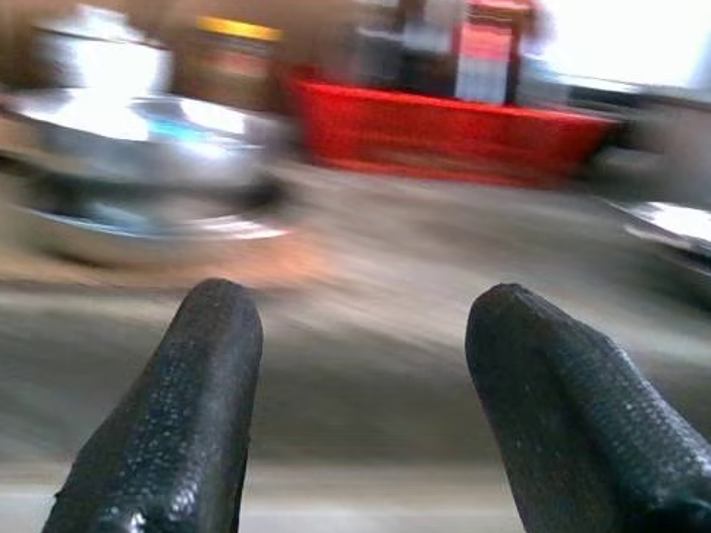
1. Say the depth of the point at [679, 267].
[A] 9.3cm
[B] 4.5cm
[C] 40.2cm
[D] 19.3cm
[C] 40.2cm
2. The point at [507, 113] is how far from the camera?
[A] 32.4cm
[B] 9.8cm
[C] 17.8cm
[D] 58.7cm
[D] 58.7cm
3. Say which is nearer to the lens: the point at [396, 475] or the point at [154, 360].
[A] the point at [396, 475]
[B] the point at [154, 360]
[B] the point at [154, 360]
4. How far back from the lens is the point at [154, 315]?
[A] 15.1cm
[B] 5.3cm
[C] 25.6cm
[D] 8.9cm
[C] 25.6cm
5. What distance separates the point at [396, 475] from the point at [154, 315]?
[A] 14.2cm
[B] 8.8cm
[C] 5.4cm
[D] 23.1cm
[A] 14.2cm
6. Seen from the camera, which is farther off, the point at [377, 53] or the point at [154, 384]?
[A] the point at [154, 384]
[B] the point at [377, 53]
[B] the point at [377, 53]
